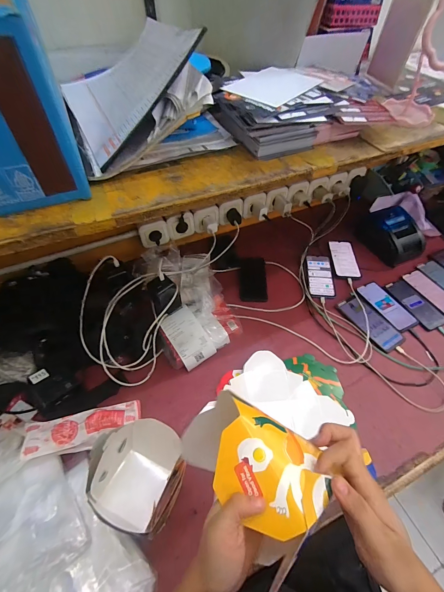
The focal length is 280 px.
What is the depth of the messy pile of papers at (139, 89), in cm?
43.9
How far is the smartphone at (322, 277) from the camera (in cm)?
84.1
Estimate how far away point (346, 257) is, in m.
0.884
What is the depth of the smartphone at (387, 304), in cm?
77.6
